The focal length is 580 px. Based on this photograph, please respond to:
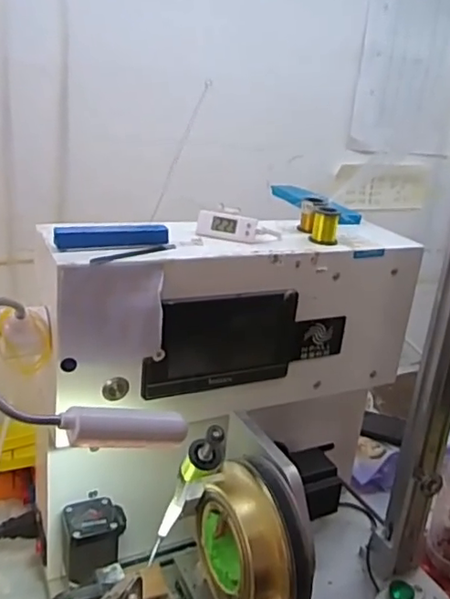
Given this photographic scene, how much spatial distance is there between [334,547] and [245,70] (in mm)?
587

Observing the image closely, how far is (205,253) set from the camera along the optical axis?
46.0cm

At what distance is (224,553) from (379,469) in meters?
0.333

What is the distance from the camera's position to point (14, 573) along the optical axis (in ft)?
1.935

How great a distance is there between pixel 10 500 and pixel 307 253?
0.455 metres

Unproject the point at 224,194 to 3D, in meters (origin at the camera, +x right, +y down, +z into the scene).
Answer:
(-0.001, -0.143, 0.789)

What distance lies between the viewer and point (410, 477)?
1.795 ft

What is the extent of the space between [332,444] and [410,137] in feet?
1.579

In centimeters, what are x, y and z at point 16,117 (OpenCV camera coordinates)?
(-22.6, -19.9, 63.9)

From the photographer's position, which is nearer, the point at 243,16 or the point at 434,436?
the point at 434,436

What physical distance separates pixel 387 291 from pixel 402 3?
472 mm

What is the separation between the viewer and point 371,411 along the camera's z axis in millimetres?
923

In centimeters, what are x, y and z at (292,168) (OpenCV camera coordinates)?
(9.5, -18.6, 81.3)

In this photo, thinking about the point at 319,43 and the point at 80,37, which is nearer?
the point at 80,37

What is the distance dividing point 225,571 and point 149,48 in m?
0.575

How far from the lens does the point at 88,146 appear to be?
27.22 inches

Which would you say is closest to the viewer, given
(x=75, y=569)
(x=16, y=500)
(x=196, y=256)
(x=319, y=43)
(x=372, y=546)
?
(x=196, y=256)

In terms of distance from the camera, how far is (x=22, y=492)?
2.277 feet

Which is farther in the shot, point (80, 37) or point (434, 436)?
point (80, 37)

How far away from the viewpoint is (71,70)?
652mm

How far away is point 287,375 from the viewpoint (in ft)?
1.778

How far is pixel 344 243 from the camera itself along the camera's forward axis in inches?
21.02

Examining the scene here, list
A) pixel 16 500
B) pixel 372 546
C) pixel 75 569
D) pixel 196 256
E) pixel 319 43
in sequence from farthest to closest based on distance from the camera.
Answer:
pixel 319 43, pixel 16 500, pixel 372 546, pixel 75 569, pixel 196 256
